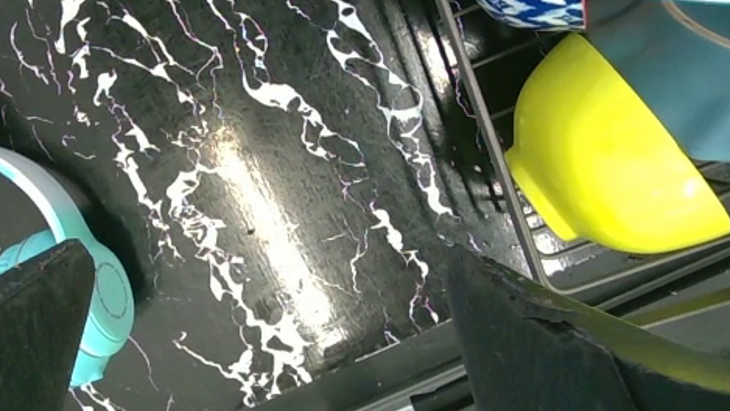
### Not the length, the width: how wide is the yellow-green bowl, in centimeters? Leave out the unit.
9.3

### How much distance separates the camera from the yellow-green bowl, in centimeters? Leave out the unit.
24.6

